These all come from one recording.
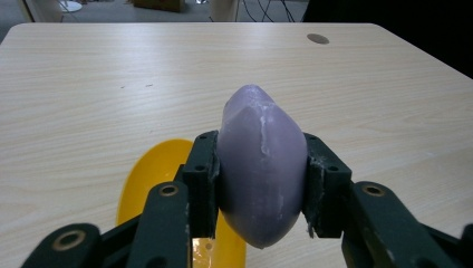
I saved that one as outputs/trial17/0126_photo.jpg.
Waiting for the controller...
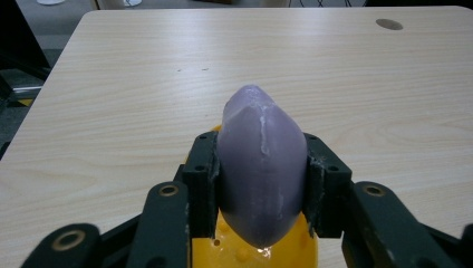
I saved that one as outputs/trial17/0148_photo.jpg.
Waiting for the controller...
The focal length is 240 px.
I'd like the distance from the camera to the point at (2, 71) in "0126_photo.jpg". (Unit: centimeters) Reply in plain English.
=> Maybe 30.3cm.
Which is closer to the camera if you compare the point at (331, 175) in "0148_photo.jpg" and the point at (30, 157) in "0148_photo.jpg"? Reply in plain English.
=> Closer: the point at (331, 175) in "0148_photo.jpg"
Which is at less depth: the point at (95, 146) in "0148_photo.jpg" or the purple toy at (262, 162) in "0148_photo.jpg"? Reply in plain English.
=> The purple toy at (262, 162) in "0148_photo.jpg" is closest.
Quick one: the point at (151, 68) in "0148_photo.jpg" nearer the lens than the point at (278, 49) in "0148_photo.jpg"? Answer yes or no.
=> yes
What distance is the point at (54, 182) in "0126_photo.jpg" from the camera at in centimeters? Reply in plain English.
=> It's roughly 21.1cm from the lens.
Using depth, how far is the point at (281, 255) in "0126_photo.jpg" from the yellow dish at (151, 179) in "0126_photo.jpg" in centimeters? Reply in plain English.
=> 12.1cm
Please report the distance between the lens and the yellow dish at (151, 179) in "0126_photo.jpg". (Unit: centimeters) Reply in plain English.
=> 18.0cm.
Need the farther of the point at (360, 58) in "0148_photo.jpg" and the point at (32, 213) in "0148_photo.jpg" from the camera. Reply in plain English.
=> The point at (360, 58) in "0148_photo.jpg" is the more distant one.
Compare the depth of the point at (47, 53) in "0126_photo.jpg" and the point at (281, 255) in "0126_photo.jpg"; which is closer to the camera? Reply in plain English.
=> I'd say the point at (281, 255) in "0126_photo.jpg".
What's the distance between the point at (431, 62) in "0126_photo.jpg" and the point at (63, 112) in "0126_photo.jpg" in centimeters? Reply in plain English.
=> ~69.7cm
